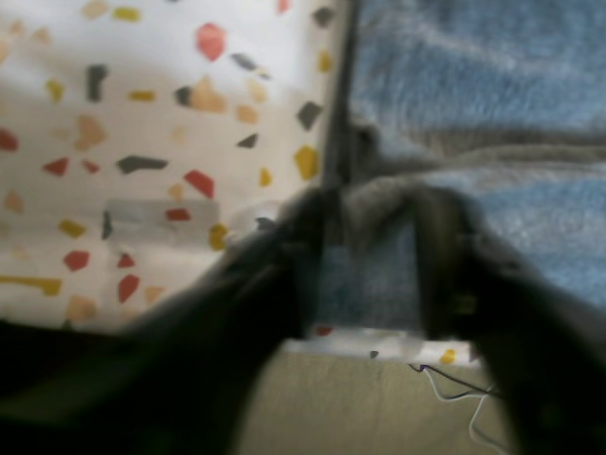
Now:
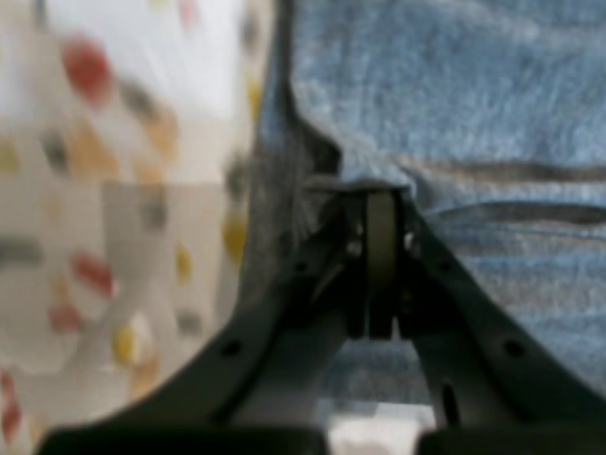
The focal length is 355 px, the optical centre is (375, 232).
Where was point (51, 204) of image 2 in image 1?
[175, 133]
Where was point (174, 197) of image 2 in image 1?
[260, 131]
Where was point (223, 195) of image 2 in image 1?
[293, 131]
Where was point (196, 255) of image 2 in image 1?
[272, 174]
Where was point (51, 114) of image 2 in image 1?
[182, 70]
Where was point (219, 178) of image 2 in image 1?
[298, 121]
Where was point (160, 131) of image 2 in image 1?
[255, 84]
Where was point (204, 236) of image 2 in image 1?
[278, 160]
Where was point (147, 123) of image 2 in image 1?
[247, 79]
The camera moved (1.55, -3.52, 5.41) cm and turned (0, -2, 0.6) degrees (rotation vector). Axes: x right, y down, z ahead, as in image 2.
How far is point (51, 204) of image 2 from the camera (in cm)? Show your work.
Same point in image 1: (175, 133)
Lens distortion: small
Without the rotation = (175, 133) rotated by (0, 2, -0.6) degrees = (190, 137)
Parallax in x = 190 - 51 = 139 px
Pixels from centre = 190 - 375 = -185 px
Depth = (focal length · move right - pixels from centre · move ahead) / parallax = (355 · 1.55 - (-185) · 5.41) / 139 = (550.25 - (-1000.85)) / 139 = 1551.1 / 139 = 11.2 cm
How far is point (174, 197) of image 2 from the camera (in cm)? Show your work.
Same point in image 1: (260, 131)
Lens distortion: small
Without the rotation = (260, 131) rotated by (0, 2, -0.6) degrees = (273, 133)
Parallax in x = 273 - 174 = 99 px
Pixels from centre = 273 - 375 = -102 px
Depth = (focal length · move right - pixels from centre · move ahead) / parallax = (355 · 1.55 - (-102) · 5.41) / 99 = (550.25 - (-551.82)) / 99 = 1102.07 / 99 = 11.1 cm
